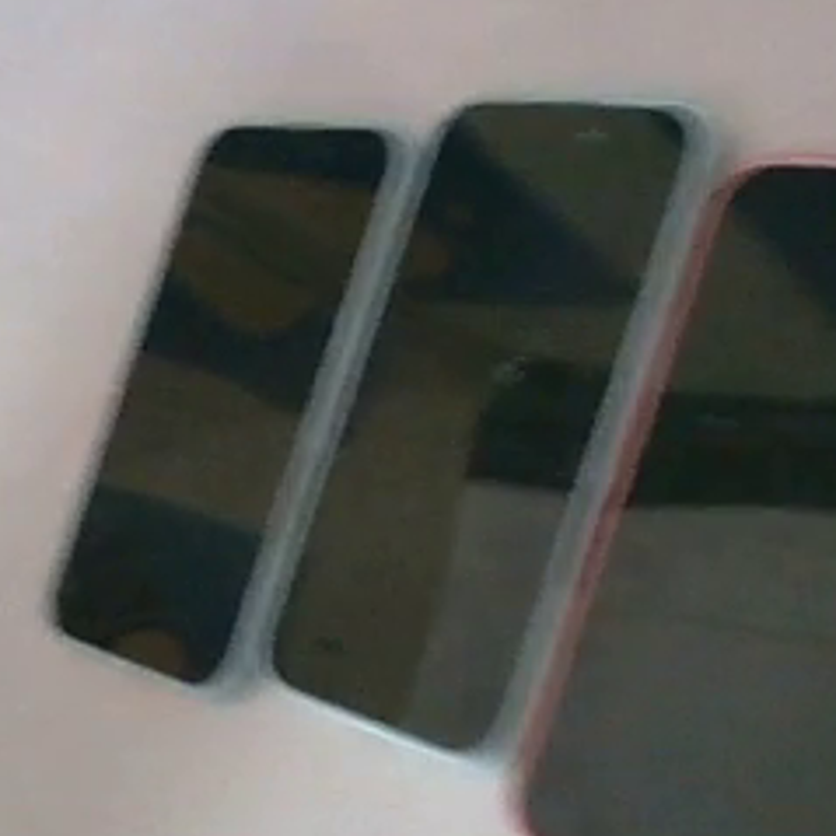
What is the longest dimension of the dark phone at (543, 229) in mm? 147
the depth at the dark phone at (543, 229) in mm? 310
